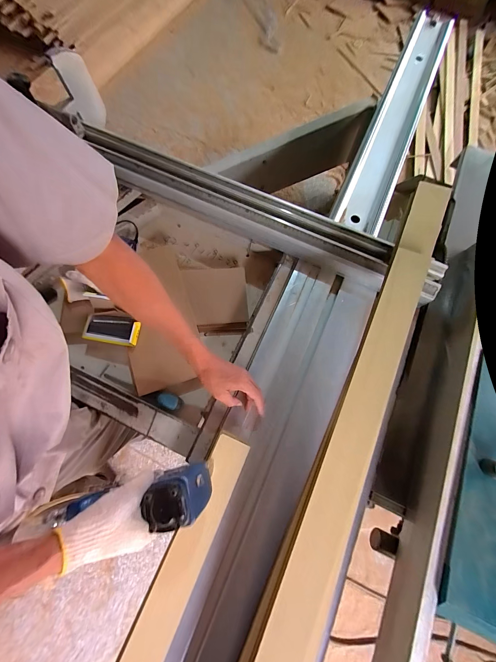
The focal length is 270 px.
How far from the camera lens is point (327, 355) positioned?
2.009 ft

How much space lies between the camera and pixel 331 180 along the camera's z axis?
179.2cm

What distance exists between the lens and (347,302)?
643 millimetres

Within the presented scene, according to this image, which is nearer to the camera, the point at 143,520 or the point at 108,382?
the point at 143,520

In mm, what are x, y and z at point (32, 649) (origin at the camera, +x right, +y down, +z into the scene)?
(-873, 1284, 1108)

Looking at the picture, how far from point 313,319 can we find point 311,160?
1117mm

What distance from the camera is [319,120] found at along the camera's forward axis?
1253 mm

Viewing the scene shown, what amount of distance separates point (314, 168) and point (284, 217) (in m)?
1.026

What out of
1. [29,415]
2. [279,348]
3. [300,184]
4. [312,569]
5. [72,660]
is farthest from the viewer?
[300,184]

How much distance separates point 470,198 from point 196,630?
3.877 feet

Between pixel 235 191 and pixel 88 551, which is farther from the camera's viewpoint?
pixel 235 191

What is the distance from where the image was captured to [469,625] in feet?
1.482

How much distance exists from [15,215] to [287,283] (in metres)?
0.524

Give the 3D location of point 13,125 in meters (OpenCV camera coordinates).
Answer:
(-0.189, -0.167, 0.209)

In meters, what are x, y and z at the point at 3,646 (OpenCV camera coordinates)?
(-0.978, 1.257, 1.093)

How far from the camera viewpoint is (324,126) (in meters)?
1.279

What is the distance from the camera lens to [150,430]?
0.579 m

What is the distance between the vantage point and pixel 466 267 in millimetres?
704

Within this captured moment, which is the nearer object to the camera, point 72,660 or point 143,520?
point 143,520

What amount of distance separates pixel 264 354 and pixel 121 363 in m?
0.355

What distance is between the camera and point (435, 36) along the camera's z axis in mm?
1115

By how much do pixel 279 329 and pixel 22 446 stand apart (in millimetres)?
484

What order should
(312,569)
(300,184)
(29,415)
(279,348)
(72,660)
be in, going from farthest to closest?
1. (300,184)
2. (72,660)
3. (279,348)
4. (312,569)
5. (29,415)
